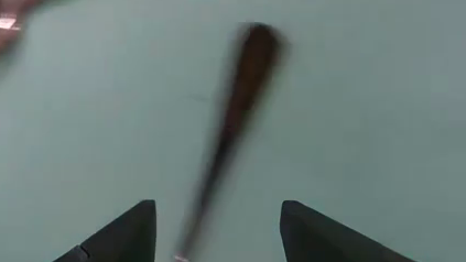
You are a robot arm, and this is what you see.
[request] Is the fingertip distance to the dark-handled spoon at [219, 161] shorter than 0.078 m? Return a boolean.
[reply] true
